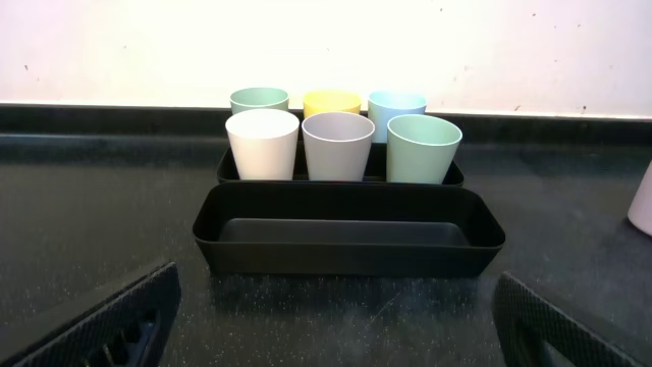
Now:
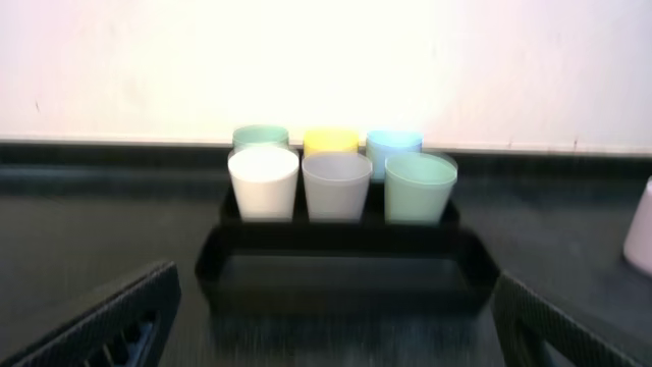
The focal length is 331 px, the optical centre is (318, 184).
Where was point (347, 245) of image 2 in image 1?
[348, 207]
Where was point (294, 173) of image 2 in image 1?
[294, 135]
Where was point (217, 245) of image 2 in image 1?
[216, 206]
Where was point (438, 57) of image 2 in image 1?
[445, 15]
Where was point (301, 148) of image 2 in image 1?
[301, 112]
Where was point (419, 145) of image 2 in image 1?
[422, 108]
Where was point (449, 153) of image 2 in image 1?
[454, 117]
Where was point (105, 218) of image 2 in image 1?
[102, 182]
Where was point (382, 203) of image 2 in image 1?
[384, 165]
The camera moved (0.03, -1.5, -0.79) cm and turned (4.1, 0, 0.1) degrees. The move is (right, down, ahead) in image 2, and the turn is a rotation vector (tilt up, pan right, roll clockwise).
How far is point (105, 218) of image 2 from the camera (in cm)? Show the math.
Match in image 1: (102, 182)
Lens distortion: small
Corrected for the turn = (102, 182) rotated by (-4.1, 0, -0.1) degrees = (102, 206)
Shift in y = 206 - 218 = -12 px
Pixels from centre = 206 - 184 = 22 px
Depth = (focal length · move down - pixels from centre · move ahead) / shift = (331 · (-1.5) - 22 · (-0.79)) / (-12) = (-496.5 - (-17.38)) / (-12) = -479.12 / (-12) = 39.9 cm
